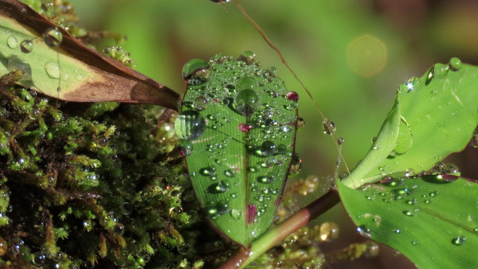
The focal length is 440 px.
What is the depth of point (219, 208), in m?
0.05
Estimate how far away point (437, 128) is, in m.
0.06
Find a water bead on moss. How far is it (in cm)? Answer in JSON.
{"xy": [196, 71], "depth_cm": 5.9}
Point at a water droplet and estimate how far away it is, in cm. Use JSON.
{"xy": [189, 125], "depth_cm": 5.5}
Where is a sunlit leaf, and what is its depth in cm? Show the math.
Position in the image: (237, 142)
Edge pixels: (230, 57), (246, 245)
Size in pixels = √((246 - 230)² + (245 - 57)²) = 189 px
True size ≈ 2.4 cm
Distance from the camera = focal length × true size / size in pixels = 440 × 2.4 / 189 = 5.6 cm
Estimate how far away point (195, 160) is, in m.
0.05
